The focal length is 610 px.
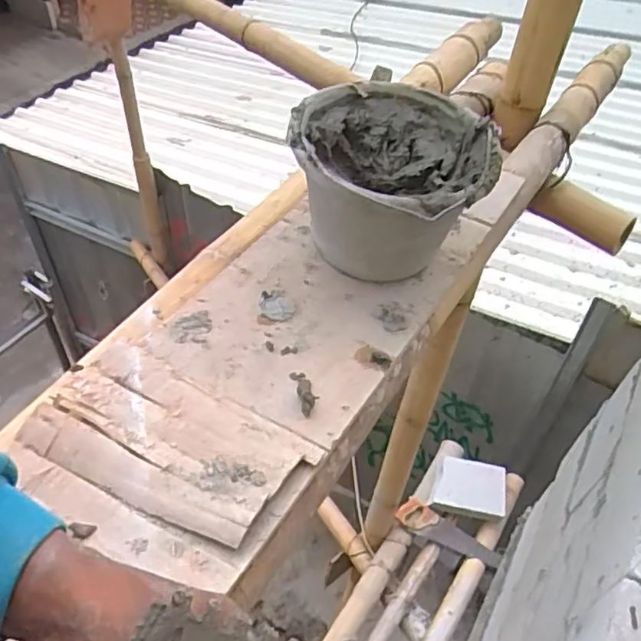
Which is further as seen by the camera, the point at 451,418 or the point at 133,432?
the point at 451,418

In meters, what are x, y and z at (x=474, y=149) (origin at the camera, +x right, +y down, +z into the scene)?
(0.178, -0.197, 0.708)

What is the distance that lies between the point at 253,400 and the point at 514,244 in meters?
2.186

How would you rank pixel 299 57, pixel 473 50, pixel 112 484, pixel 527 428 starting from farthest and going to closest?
pixel 527 428, pixel 299 57, pixel 473 50, pixel 112 484

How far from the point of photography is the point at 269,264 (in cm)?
76.0

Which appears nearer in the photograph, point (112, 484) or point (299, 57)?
point (112, 484)

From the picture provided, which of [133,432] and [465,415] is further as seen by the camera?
[465,415]

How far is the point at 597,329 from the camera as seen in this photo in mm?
2052

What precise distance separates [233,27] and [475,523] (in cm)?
183.4

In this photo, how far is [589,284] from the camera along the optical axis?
244.6cm

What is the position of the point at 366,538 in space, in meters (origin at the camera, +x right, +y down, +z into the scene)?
(0.169, 0.795, 2.235)

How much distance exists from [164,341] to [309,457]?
8.29 inches

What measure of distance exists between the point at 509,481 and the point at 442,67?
1.580 m

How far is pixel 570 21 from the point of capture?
3.281 feet

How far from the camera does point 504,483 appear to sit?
2.201 meters

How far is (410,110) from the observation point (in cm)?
76.5

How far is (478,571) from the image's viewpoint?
2.195 metres

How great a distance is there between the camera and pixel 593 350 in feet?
6.854

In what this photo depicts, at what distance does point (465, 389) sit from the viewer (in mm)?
2658

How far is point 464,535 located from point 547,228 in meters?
1.306

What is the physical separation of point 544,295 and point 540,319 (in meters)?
0.122

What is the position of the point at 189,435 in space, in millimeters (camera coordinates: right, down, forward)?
(-125, 109, 584)

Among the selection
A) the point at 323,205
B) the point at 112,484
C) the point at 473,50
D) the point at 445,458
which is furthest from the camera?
the point at 445,458
